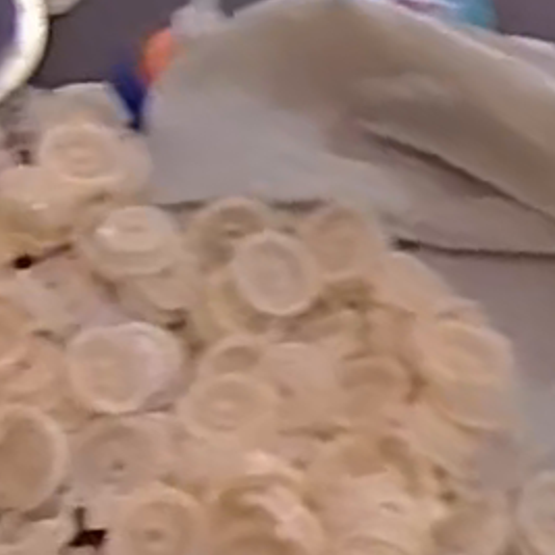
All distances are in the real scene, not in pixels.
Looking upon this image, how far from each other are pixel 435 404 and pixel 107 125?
0.28 metres

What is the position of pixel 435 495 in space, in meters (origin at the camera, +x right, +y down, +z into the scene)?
(0.086, 0.120, 0.798)

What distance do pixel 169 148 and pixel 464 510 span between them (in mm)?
311

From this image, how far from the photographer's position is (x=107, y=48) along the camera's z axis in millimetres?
1041

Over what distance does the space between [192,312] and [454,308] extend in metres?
0.15

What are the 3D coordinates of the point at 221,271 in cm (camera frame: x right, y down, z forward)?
(-3.5, -0.4, 88.9)

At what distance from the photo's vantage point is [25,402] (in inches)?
31.65

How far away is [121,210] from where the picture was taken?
0.88 meters

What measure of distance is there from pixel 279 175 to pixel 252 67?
7.4cm

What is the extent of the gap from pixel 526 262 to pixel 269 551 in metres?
0.30

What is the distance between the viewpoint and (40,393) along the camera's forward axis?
0.81m

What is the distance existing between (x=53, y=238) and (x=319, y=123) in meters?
0.20

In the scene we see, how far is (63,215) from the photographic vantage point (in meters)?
0.89

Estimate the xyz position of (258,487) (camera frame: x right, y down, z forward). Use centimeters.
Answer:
(-1.0, 11.1, 76.6)

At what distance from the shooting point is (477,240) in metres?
0.97

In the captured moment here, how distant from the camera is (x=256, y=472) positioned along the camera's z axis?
2.523ft

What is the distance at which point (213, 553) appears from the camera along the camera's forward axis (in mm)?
777

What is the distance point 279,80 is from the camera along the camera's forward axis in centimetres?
94.6
